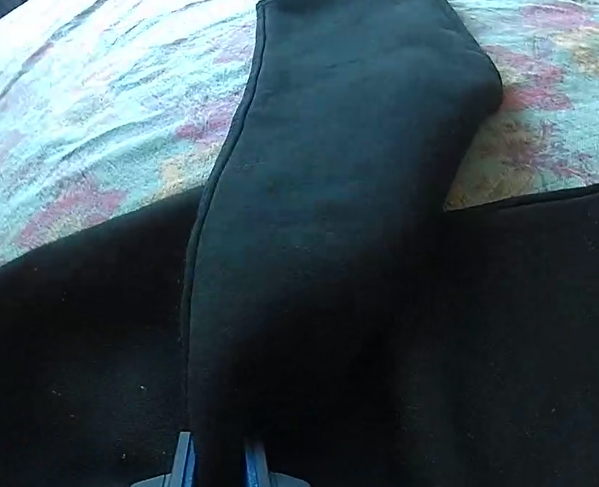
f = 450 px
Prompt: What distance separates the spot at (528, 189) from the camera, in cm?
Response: 15.3 centimeters

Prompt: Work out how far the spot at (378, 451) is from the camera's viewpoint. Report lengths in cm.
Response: 11.2 centimeters

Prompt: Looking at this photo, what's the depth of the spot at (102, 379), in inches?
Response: 5.5 inches

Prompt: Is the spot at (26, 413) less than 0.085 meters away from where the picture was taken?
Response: No

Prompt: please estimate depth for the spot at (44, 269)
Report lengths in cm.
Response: 15.1 centimeters

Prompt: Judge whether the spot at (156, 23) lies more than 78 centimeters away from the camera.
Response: No

